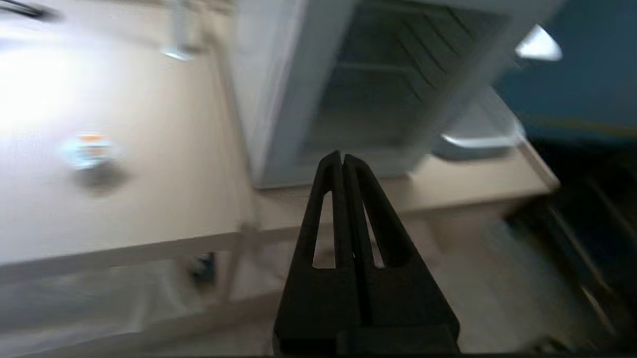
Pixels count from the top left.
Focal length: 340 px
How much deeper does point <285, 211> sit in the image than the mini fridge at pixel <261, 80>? Approx. 13.1 centimetres.
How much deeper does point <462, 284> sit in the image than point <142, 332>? Approx. 74.0 centimetres.
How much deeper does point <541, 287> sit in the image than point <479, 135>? Approx. 104.3 centimetres.
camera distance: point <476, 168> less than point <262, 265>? Yes.
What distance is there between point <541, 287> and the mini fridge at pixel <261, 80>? Approx. 204.4 centimetres.
